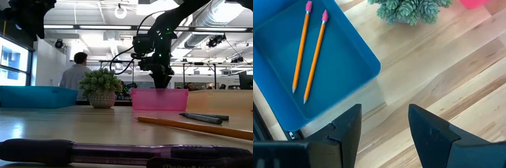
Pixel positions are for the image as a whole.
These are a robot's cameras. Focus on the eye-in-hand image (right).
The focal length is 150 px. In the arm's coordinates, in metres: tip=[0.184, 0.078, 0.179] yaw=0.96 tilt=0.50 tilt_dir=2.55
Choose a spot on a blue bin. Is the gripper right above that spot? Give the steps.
Blue bin: at (344, 61)
Going straight down, the gripper lands at: (380, 109)
Error right in the picture ~ -0.072 m
Error up in the picture ~ 0.100 m
Picture right, in the arm's axes = (cos(yaw), sin(yaw)) = (cos(0.96), sin(0.96)) = (0.574, 0.819)
Picture up, in the arm's axes = (-sin(yaw), cos(yaw)) = (-0.819, 0.574)
Move = error right * picture right + error up * picture up = -0.072 * (0.574, 0.819) + 0.100 * (-0.819, 0.574) = (-0.123, -0.002) m
Target = tip + move = (0.184, 0.078) + (-0.123, -0.002) = (0.061, 0.076) m
Distance to move = sqrt((-0.123)**2 + (-0.002)**2) = 0.123 m
Lined up (within 0.02 m)? 0.123 >= 0.02, so no
